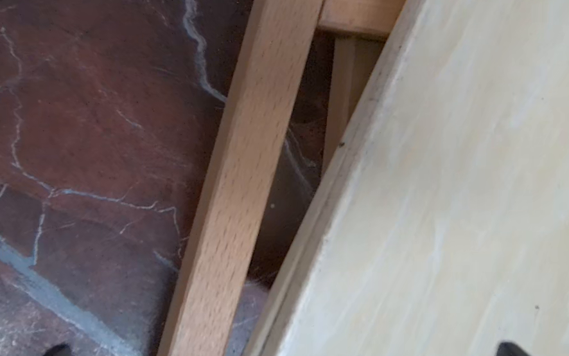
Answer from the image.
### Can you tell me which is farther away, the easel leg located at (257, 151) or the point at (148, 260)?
The point at (148, 260).

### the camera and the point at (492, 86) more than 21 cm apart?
No.

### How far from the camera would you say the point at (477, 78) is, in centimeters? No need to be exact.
About 14 cm.

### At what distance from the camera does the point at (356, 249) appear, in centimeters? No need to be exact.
About 14 cm.

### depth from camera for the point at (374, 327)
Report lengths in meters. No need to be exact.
About 0.15 m.

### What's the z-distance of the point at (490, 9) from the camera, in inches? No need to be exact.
About 5 in.

